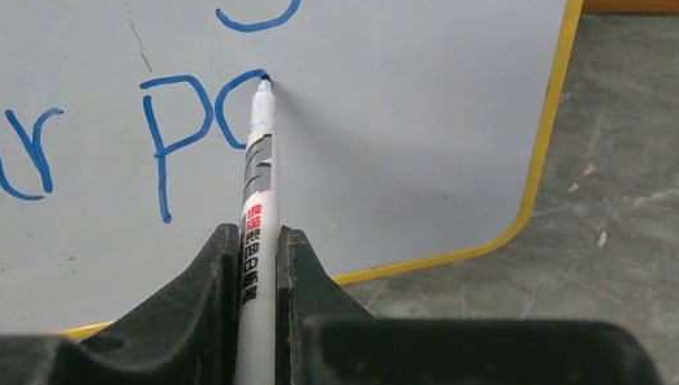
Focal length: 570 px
How far apart are point (177, 121) and point (1, 122) in real space, point to point, in millimetres? Roughly is fine.
60
What depth does the camera see point (337, 99) at, in millimetres? Roughly is fine.
211
Which is the more faraway one, point (448, 5) or point (252, 217)?
point (448, 5)
I'd like the distance from the camera to point (458, 233). Use millimetres. Roughly is fine.
275
